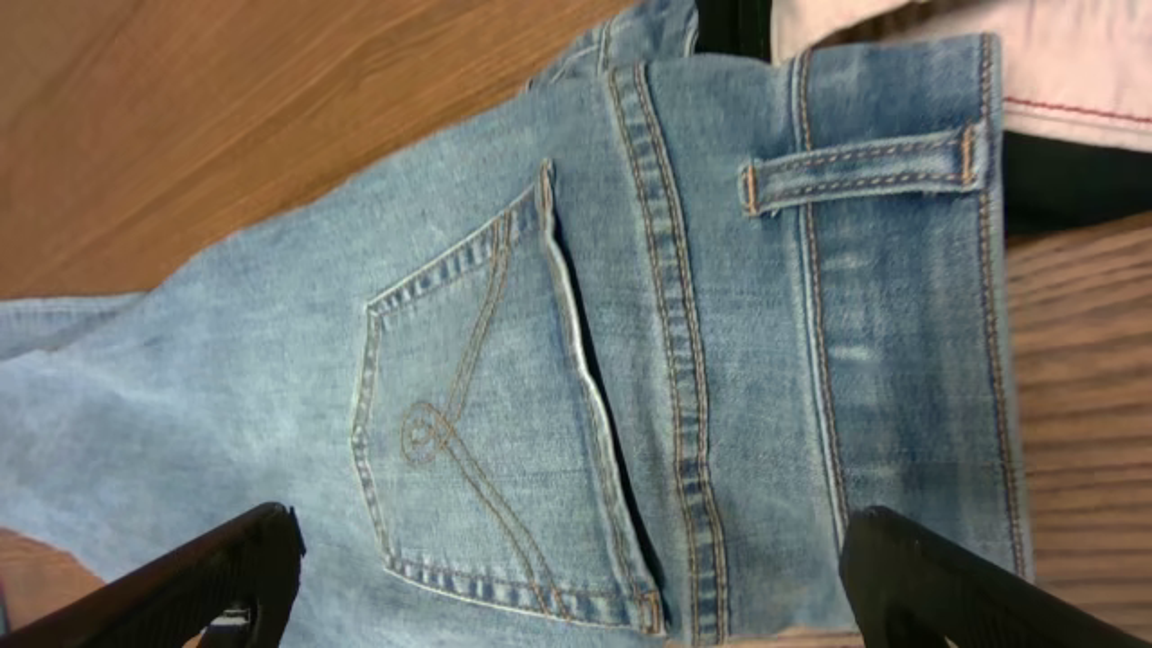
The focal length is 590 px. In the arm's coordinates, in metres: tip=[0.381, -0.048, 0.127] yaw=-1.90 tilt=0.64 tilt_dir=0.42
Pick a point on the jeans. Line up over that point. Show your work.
Jeans: at (526, 420)
Spot straight below the gripper: (715, 441)
Gap right in the picture ≈ -0.076 m
Gap up in the picture ≈ -0.001 m
Picture right, in the arm's axes = (cos(yaw), sin(yaw)) = (cos(-1.90), sin(-1.90)) = (-0.323, -0.946)
Picture up, in the arm's axes = (-sin(yaw), cos(yaw)) = (0.946, -0.323)
Move = gap right × picture right + gap up × picture up = -0.076 × (-0.323, -0.946) + (-0.001) × (0.946, -0.323) = (0.024, 0.072) m
Goal = tip + move = (0.381, -0.048) + (0.024, 0.072) = (0.405, 0.024) m
Length of the move = √(0.024² + 0.072²) = 0.076 m
Lined up already (within 0.02 m)? 0.076 ≥ 0.02, so no
